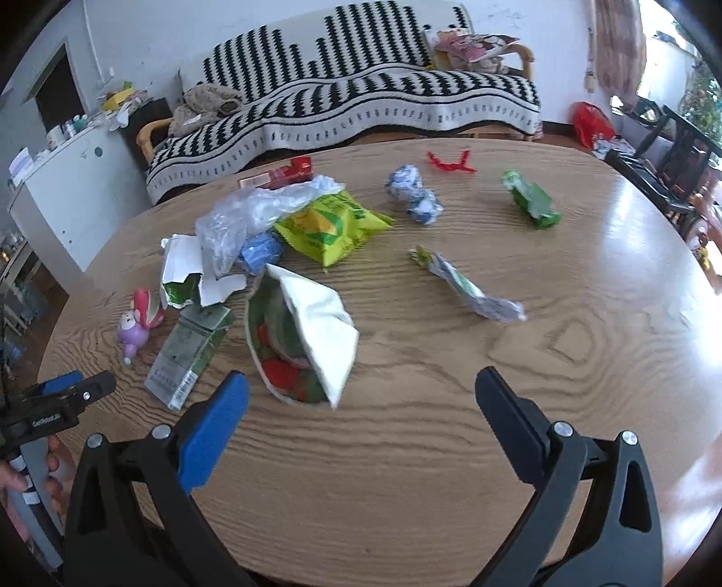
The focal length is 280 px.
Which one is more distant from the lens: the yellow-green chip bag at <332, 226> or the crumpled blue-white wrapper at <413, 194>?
The crumpled blue-white wrapper.

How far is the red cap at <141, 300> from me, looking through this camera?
21.4 cm.

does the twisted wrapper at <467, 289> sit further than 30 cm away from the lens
No.

